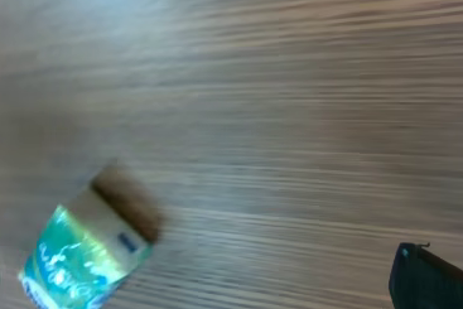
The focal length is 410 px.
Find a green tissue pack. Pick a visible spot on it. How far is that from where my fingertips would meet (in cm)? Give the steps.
Where the fingertips would meet: pixel (193, 262), depth ≈ 9.5 cm
Green tissue pack: pixel (90, 251), depth ≈ 20.8 cm
Forward = object depth - fingertip depth = 20.8 - 9.5 = 11.3 cm
Right of the fingertips ≈ -5.3 cm
Down from the fingertips ≈ 3.7 cm
Straight-line distance = √(forward² + right² + down²) = √(11.3² + (-5.3)² + 3.7²) = 13.0 cm
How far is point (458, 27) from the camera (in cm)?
13.9
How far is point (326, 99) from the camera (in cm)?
16.5
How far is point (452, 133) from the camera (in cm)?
15.0
